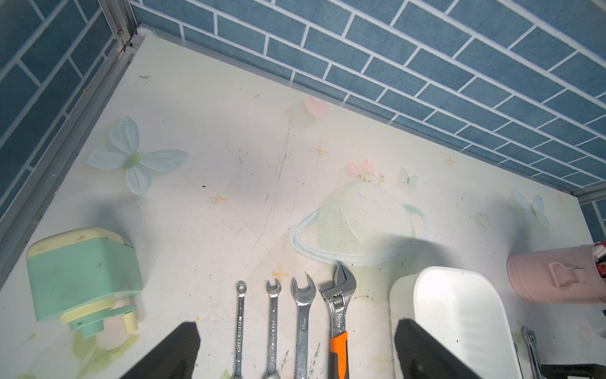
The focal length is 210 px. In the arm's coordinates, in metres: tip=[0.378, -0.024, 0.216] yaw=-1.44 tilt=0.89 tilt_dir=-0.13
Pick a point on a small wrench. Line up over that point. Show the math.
Small wrench: pixel (240, 287)
Spot straight below the gripper: (248, 302)
Offset right in the image ≈ -0.011 m
Offset up in the image ≈ 0.018 m
Image right, in the arm's axes = (cos(yaw), sin(yaw)) = (cos(-1.44), sin(-1.44)) = (0.130, -0.991)
Image up, in the arm's axes = (-sin(yaw), cos(yaw)) = (0.991, 0.130)
Move = offset right · image right + offset up · image up = -0.011 · (0.130, -0.991) + 0.018 · (0.991, 0.130) = (0.016, 0.013) m
Goal = tip + move = (0.378, -0.024) + (0.016, 0.013) = (0.394, -0.011) m
Distance to move = √(0.016² + 0.013²) = 0.021 m
Already lined up (within 0.02 m)? 0.021 ≥ 0.02, so no
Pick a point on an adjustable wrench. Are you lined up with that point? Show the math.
Adjustable wrench: pixel (337, 296)
Spot straight below the gripper: (248, 302)
Offset right in the image ≈ 0.125 m
Offset up in the image ≈ 0.006 m
Image right, in the arm's axes = (cos(yaw), sin(yaw)) = (cos(-1.44), sin(-1.44)) = (0.130, -0.991)
Image up, in the arm's axes = (-sin(yaw), cos(yaw)) = (0.991, 0.130)
Move = offset right · image right + offset up · image up = 0.125 · (0.130, -0.991) + 0.006 · (0.991, 0.130) = (0.022, -0.123) m
Goal = tip + move = (0.378, -0.024) + (0.022, -0.123) = (0.400, -0.147) m
Distance to move = √(0.022² + (-0.123)²) = 0.125 m
Lined up (within 0.02 m)? 0.125 ≥ 0.02, so no
